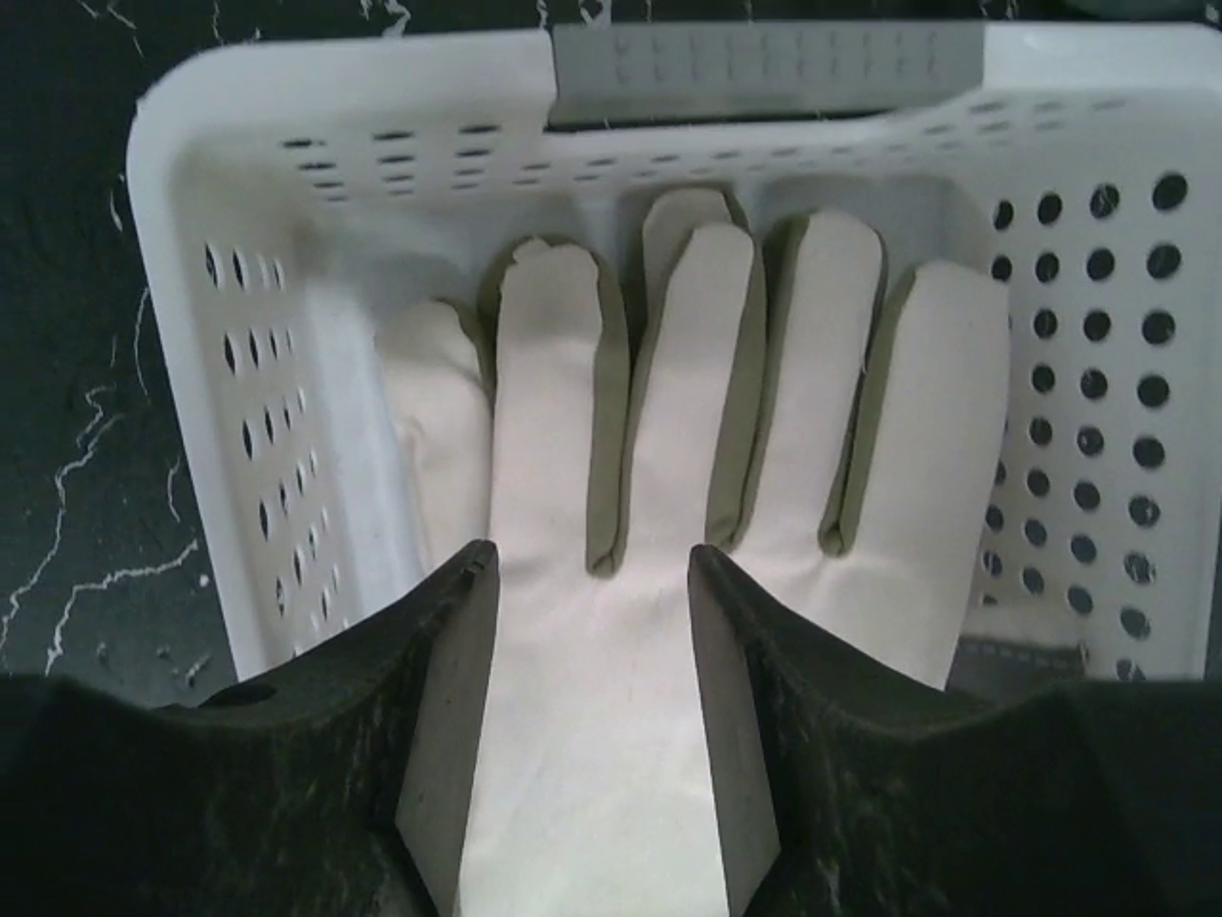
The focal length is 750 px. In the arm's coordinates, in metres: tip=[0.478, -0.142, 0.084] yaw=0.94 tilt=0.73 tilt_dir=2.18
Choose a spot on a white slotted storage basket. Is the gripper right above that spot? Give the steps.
White slotted storage basket: pixel (325, 186)
Going straight down, the gripper lands at: (544, 504)
Gap right in the picture ~ -0.048 m
Gap up in the picture ~ 0.075 m
Picture right, in the arm's axes = (cos(yaw), sin(yaw)) = (cos(0.94), sin(0.94)) = (0.590, 0.808)
Picture up, in the arm's axes = (-sin(yaw), cos(yaw)) = (-0.808, 0.590)
Move = gap right * picture right + gap up * picture up = -0.048 * (0.590, 0.808) + 0.075 * (-0.808, 0.590) = (-0.089, 0.005) m
Target = tip + move = (0.478, -0.142) + (-0.089, 0.005) = (0.389, -0.137) m
Distance to move = sqrt((-0.089)**2 + 0.005**2) = 0.089 m
Lined up (within 0.02 m)? 0.089 >= 0.02, so no
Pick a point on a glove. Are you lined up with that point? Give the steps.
Glove: pixel (812, 430)
Going straight down, the gripper lands at: (544, 504)
Gap right in the picture ~ 0.071 m
Gap up in the picture ~ 0.017 m
Picture right, in the arm's axes = (cos(yaw), sin(yaw)) = (cos(0.94), sin(0.94)) = (0.590, 0.808)
Picture up, in the arm's axes = (-sin(yaw), cos(yaw)) = (-0.808, 0.590)
Move = gap right * picture right + gap up * picture up = 0.071 * (0.590, 0.808) + 0.017 * (-0.808, 0.590) = (0.028, 0.067) m
Target = tip + move = (0.478, -0.142) + (0.028, 0.067) = (0.506, -0.075) m
Distance to move = sqrt(0.028**2 + 0.067**2) = 0.073 m
Lined up (within 0.02 m)? 0.073 >= 0.02, so no
